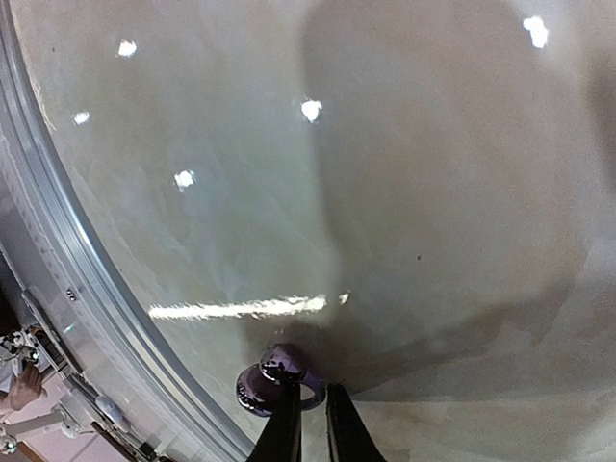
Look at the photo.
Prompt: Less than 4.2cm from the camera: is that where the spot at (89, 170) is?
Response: No

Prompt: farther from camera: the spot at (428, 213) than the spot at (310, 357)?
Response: No

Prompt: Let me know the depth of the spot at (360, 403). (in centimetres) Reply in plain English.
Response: The z-distance from the camera to the spot at (360, 403) is 9.3cm.

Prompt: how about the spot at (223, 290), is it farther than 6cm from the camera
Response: Yes

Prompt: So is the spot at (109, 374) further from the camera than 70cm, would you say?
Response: No

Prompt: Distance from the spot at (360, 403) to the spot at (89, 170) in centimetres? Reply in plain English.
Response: The vector from the spot at (89, 170) to the spot at (360, 403) has a length of 12.6cm.

